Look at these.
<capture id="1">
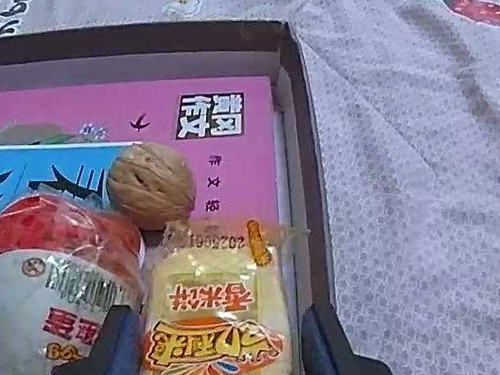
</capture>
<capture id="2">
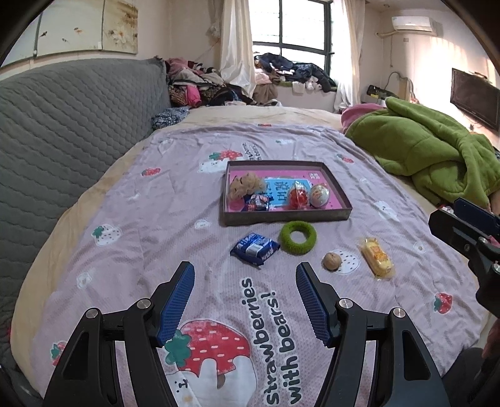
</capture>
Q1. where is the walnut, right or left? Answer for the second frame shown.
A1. right

